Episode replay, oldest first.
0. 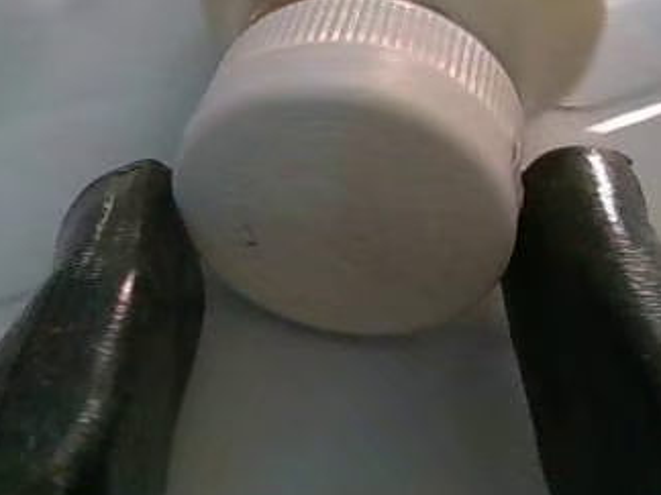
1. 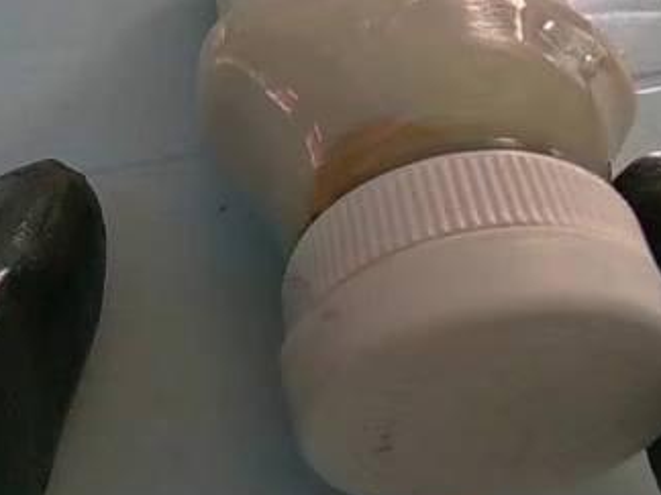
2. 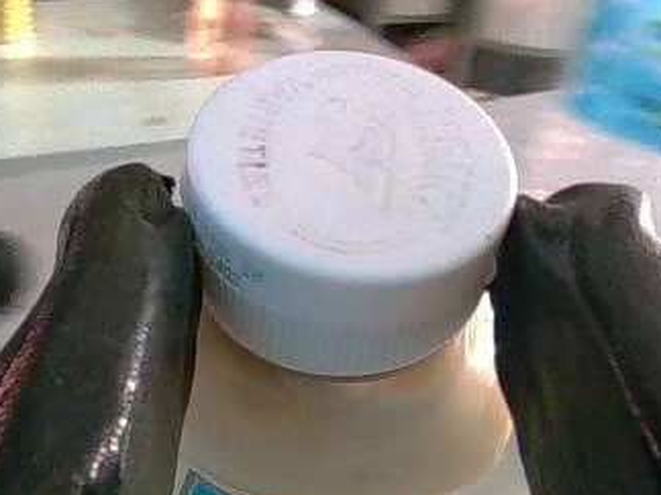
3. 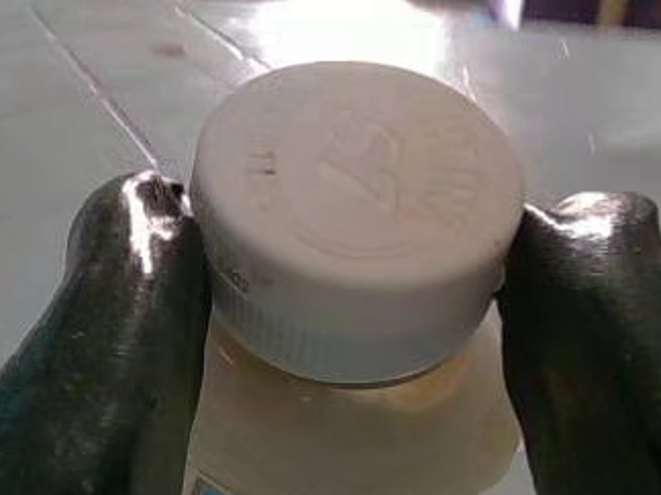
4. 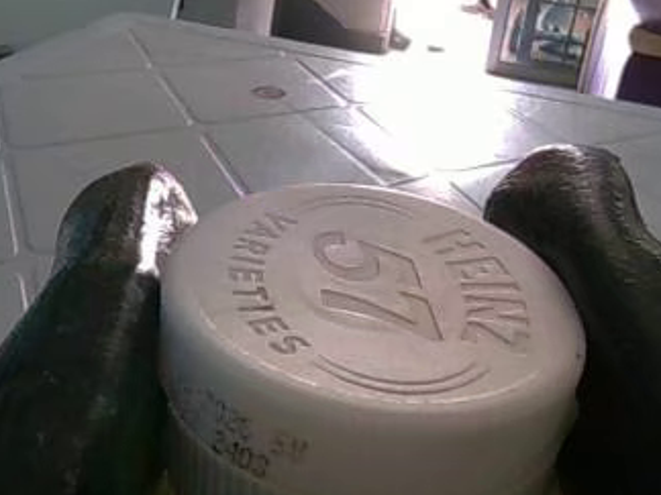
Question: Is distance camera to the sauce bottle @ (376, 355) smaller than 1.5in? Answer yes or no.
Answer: No

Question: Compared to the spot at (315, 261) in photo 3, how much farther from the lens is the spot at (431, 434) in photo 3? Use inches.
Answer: 1.0

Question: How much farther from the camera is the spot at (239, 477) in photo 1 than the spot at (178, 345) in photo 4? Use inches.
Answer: 0.9

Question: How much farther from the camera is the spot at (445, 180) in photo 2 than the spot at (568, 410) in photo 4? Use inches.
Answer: 1.0

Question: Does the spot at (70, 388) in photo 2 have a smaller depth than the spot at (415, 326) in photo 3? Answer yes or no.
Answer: Yes

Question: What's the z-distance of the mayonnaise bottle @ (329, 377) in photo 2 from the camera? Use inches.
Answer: 3.9

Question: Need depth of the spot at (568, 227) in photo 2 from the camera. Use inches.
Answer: 3.3

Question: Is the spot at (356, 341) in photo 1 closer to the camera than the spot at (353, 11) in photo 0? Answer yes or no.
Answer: Yes

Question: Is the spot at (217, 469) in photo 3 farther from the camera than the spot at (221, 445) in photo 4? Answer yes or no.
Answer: Yes

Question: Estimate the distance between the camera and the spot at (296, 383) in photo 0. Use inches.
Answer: 3.6

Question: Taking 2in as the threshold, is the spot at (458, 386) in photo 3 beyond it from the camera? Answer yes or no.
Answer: Yes

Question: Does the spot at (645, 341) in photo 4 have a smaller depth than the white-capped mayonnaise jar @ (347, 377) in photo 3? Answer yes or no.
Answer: Yes

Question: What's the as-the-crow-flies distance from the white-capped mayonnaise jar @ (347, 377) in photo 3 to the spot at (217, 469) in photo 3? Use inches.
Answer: 1.1

